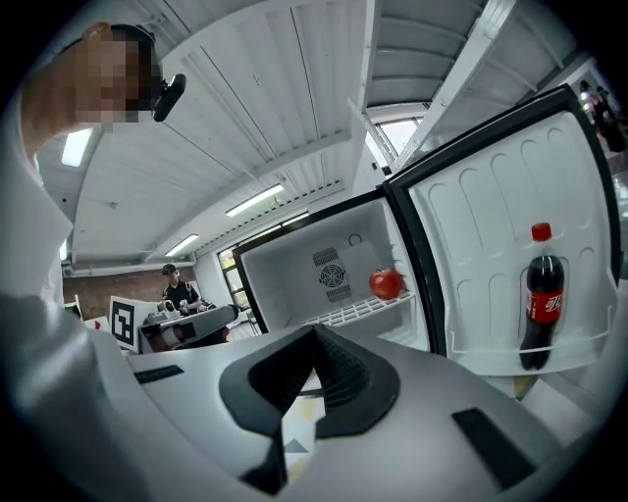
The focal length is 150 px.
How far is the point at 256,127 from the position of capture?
1413mm

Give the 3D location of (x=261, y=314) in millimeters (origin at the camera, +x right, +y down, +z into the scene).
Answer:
(-133, 158, 339)

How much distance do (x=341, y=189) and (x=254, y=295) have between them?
3812 mm

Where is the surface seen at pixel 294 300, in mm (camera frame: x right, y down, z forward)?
(-75, 186, 532)

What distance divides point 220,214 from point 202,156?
1505mm

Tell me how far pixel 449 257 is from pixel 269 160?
8.368ft

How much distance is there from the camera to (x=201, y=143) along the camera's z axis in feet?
4.10

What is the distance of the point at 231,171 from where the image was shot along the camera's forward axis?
193.6 centimetres

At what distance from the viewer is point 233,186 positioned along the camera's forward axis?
2175 mm

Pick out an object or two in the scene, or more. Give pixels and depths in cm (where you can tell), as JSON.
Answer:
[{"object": "round red fruit", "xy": [386, 285], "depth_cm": 32.8}, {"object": "cola bottle", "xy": [541, 300]}, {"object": "person", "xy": [179, 287]}]

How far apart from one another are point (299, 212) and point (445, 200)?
362.7 centimetres

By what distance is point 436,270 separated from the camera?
0.747 ft

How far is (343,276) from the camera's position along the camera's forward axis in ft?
1.69

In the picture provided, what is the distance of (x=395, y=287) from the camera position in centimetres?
32.5

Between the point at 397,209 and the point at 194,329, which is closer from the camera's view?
the point at 194,329

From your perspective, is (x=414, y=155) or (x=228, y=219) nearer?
(x=414, y=155)

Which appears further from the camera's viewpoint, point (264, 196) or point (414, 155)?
point (264, 196)

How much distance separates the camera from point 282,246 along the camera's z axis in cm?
41.0
